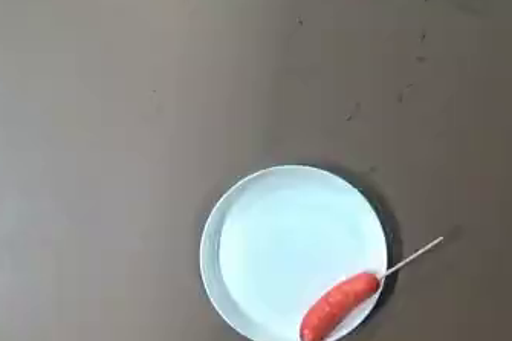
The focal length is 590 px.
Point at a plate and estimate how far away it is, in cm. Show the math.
Location: (275, 240)
Edge pixels: (220, 315), (352, 185)
Size in pixels = sqrt((352 - 220)^2 + (315 - 185)^2) = 185 px
Real size ≈ 18.2 cm
Depth = focal length * real size / size in pixels = 590 * 18.2 / 185 = 58.0 cm
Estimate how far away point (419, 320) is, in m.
0.603
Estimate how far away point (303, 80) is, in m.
0.566
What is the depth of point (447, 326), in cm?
60.4
